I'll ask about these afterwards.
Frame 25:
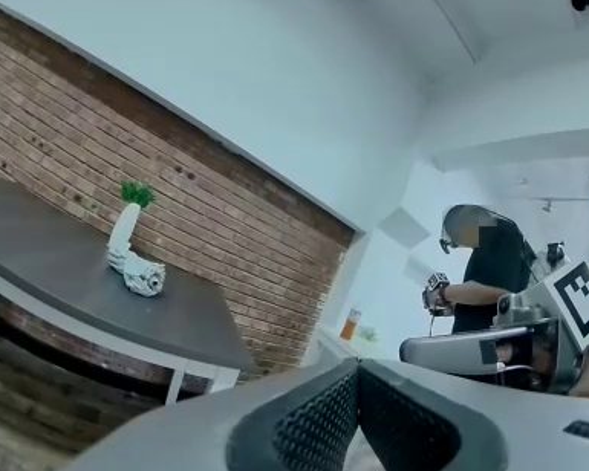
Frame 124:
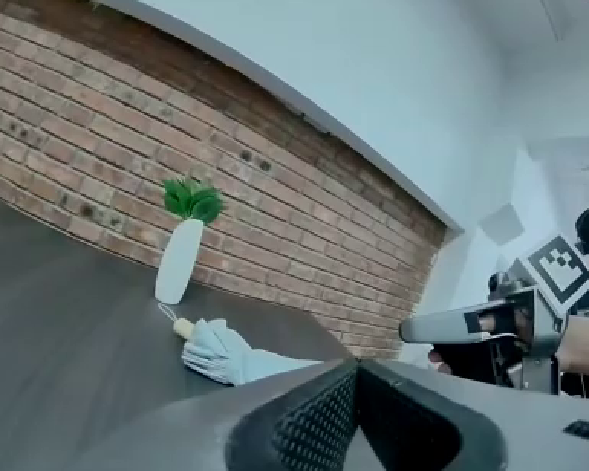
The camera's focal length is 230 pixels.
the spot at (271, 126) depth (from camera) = 0.80 m
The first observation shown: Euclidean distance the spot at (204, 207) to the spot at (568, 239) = 4.06 m
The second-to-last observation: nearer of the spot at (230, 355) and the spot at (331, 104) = The spot at (230, 355)
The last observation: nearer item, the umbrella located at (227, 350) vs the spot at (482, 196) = The umbrella located at (227, 350)
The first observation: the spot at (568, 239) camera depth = 1.70 m
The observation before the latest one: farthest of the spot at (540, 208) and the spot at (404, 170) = The spot at (540, 208)
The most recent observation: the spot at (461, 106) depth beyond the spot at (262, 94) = 0.20 m
